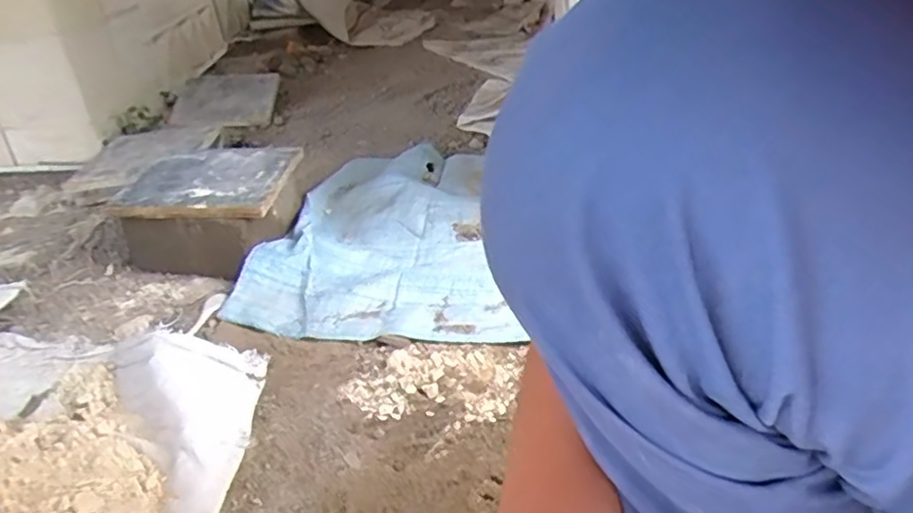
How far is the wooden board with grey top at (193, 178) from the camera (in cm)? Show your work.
Opposite edges: (111, 199), (277, 198)
Actual size ≈ 26.8 cm
Apparent size = sqrt((277 - 111)^2 + (199 - 198)^2) = 166 px
Focal length ≈ 640 px
Depth = focal length * actual size / apparent size = 640 * 26.8 / 166 = 103.3 cm
